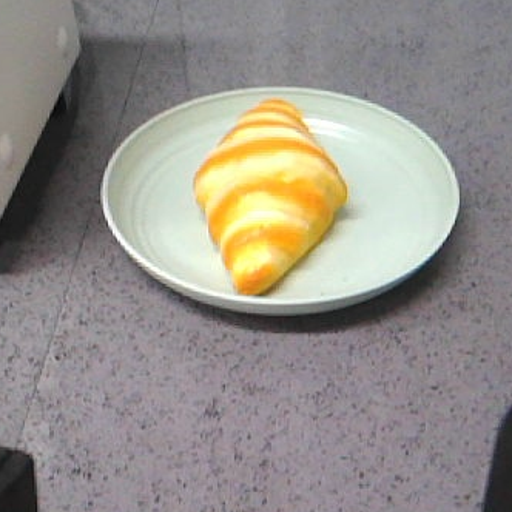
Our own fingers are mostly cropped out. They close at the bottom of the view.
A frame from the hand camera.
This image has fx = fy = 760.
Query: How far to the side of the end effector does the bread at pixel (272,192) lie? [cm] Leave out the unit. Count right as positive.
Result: 1.0
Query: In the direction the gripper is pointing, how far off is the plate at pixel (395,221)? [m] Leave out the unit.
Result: 0.319
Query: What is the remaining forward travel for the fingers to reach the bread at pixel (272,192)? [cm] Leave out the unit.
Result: 28.6
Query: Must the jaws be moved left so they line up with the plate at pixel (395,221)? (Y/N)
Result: N
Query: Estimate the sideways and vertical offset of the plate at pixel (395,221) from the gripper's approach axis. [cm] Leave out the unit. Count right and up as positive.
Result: (8.1, -4.4)
